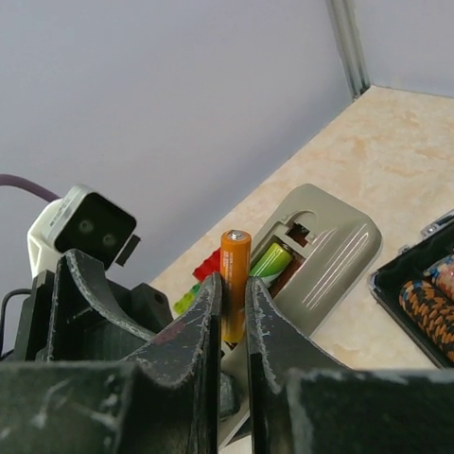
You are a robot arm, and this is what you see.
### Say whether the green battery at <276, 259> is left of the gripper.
no

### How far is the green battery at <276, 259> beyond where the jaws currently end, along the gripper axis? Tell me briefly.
Something like 14 mm.

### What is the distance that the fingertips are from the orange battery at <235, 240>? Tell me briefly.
About 23 mm.

